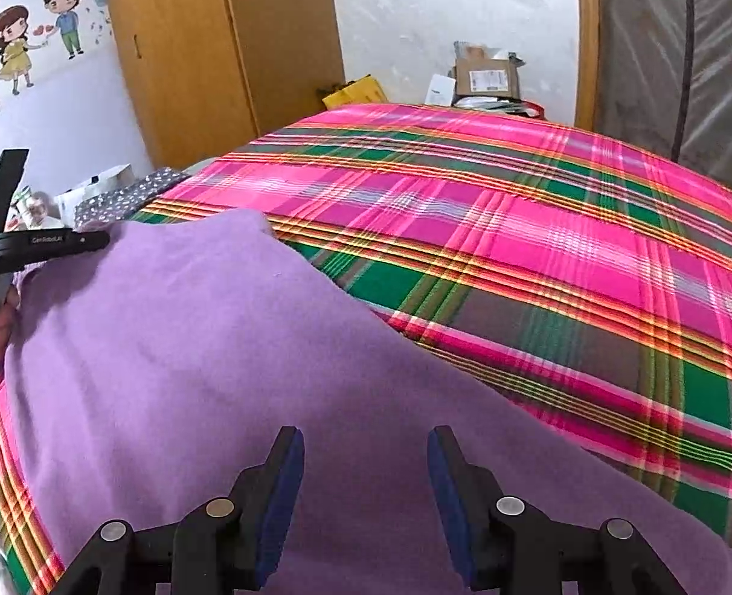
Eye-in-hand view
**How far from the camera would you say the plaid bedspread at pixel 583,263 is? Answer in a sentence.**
That's 22.0 centimetres.

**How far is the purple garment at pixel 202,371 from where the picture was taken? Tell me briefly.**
Roughly 16.7 centimetres from the viewpoint.

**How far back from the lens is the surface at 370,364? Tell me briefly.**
Roughly 15.1 centimetres.

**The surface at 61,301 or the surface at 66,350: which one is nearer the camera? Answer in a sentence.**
The surface at 66,350 is nearer the lens.

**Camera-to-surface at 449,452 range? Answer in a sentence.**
Its depth is about 9.4 centimetres.

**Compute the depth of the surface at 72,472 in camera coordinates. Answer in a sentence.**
The surface at 72,472 sits about 13.0 centimetres away.

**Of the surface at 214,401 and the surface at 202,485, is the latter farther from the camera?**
No

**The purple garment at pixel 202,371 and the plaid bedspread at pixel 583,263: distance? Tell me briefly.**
Close to 24.0 centimetres.

